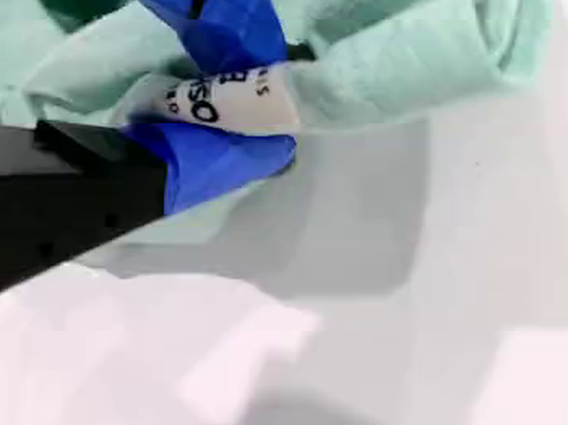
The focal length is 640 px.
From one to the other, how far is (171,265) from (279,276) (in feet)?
0.14

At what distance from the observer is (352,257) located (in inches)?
6.91

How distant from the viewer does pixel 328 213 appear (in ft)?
0.59

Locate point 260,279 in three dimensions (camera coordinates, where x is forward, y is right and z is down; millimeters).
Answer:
(191, -7, 20)

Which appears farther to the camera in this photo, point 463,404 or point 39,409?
point 39,409

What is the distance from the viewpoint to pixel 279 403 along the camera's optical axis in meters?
0.18

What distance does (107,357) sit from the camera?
8.43 inches

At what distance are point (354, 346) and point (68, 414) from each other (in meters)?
0.11

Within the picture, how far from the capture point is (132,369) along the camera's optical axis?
0.685 feet

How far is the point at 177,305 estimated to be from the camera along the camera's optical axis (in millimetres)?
205

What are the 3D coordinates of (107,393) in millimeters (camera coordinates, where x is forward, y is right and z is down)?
(212, -57, 58)

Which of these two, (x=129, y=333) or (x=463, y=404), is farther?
(x=129, y=333)

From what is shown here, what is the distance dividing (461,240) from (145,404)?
0.11 metres

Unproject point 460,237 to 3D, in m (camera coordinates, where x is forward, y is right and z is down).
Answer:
(0.160, 0.044, 0.006)

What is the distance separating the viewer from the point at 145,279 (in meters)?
0.21

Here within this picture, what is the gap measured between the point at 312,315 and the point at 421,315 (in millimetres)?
32

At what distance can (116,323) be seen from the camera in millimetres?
215

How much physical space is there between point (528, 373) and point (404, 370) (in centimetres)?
3.1

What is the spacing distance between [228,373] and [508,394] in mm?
82

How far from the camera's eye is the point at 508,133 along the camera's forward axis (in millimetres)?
156
